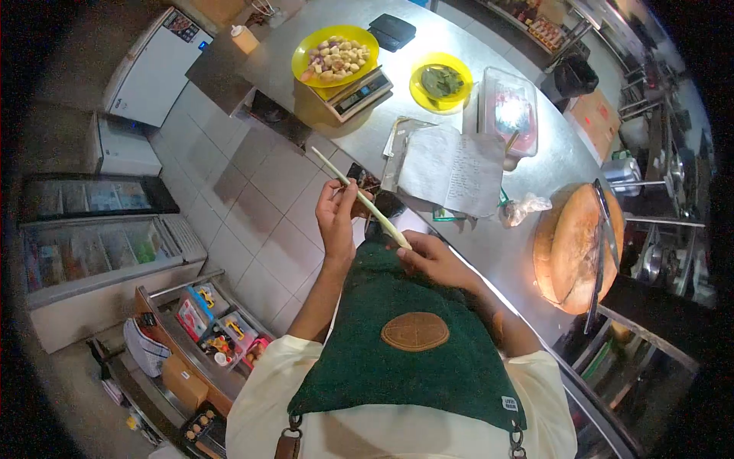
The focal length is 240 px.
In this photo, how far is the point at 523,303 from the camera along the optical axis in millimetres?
597

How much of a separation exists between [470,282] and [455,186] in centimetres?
27.5

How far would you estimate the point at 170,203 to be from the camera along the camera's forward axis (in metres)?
1.67

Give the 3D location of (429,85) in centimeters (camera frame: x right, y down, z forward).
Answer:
(17.0, -39.1, 52.5)

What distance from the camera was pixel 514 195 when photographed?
20.77 inches

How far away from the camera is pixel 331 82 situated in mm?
466

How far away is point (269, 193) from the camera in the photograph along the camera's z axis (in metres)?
1.50

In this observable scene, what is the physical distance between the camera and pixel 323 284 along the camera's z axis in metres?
0.38

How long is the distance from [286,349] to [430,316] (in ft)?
0.85

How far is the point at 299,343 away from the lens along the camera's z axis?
1.236 ft

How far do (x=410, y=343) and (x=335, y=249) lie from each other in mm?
193

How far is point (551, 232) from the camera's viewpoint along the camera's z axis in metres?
0.46

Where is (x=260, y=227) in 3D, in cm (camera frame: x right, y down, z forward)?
(-75.4, -2.4, 156.4)

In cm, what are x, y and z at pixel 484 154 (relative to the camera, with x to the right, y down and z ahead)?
(28.0, -18.0, 48.2)

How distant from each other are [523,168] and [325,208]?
552mm

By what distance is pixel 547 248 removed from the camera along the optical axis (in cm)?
47.2

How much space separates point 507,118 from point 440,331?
1.698 feet
